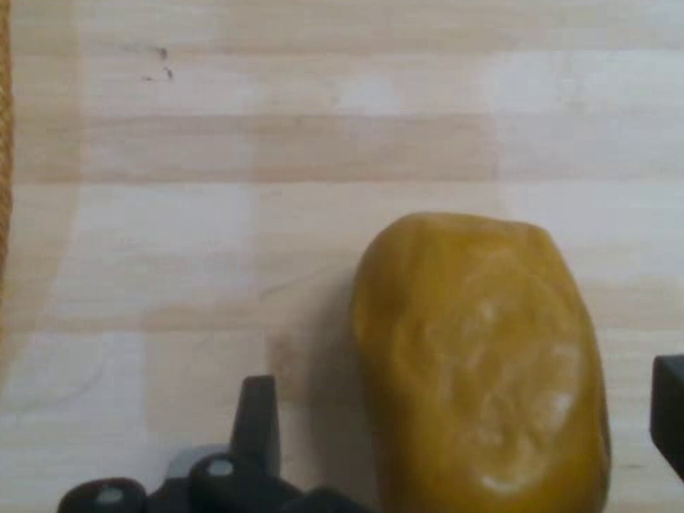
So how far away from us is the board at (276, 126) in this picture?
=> 268 mm
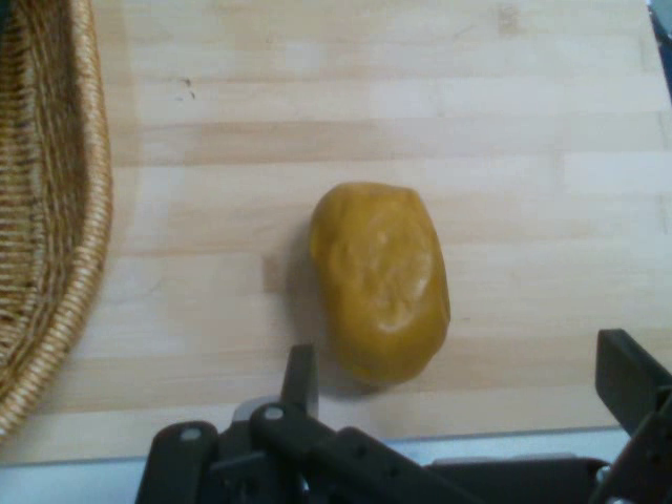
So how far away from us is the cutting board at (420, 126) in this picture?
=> 339 mm
